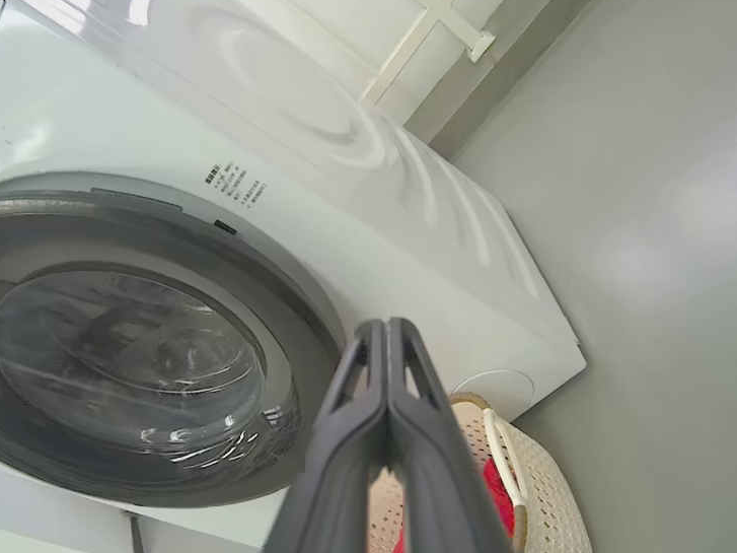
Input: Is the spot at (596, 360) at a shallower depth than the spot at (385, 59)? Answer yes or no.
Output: yes
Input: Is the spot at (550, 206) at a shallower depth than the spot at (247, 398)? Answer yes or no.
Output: no
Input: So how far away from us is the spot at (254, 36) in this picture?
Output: That's 61.7 centimetres.
